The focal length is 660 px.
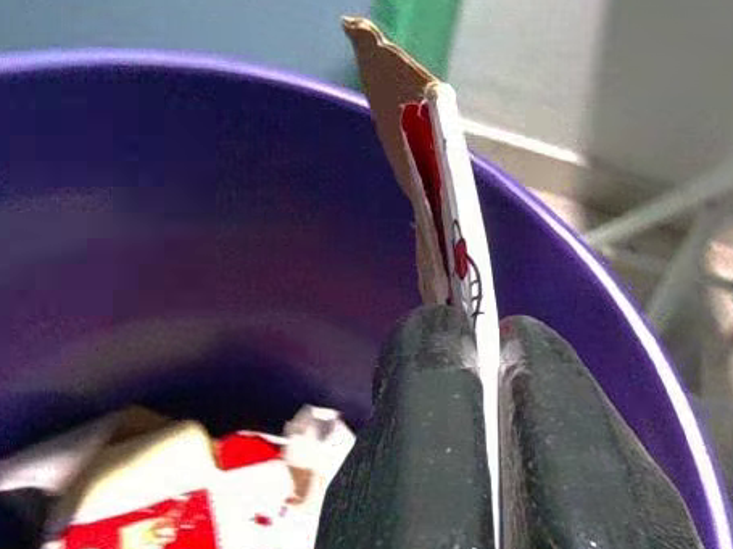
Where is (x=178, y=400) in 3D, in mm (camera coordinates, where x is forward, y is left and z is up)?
(354, 99, -66)

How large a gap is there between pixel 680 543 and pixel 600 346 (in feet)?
0.553

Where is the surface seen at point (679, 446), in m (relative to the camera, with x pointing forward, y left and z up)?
(0.187, -0.093, -0.052)

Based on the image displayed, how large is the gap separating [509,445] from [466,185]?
0.177 ft

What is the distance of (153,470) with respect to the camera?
0.344 meters

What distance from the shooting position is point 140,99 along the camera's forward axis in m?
0.238

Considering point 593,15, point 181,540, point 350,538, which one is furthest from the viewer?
point 593,15

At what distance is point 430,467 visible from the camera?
0.060m

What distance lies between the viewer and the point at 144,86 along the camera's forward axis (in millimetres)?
235

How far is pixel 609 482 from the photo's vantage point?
0.195ft

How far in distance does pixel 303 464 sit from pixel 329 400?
37 millimetres

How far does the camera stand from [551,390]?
70mm

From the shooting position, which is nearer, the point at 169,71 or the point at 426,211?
the point at 426,211

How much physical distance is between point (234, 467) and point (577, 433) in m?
0.311

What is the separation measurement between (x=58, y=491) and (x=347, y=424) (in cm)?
14.1

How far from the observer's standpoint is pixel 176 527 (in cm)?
33.4

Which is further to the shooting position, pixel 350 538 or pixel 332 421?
pixel 332 421

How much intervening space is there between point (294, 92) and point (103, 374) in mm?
171

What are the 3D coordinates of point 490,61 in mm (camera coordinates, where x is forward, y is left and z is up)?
(1009, -193, 330)

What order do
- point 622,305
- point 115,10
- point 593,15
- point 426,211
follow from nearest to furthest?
point 426,211 → point 622,305 → point 115,10 → point 593,15

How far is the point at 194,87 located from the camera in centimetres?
23.9

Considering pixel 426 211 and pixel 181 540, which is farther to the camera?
pixel 181 540

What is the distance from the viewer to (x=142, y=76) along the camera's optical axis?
0.233m
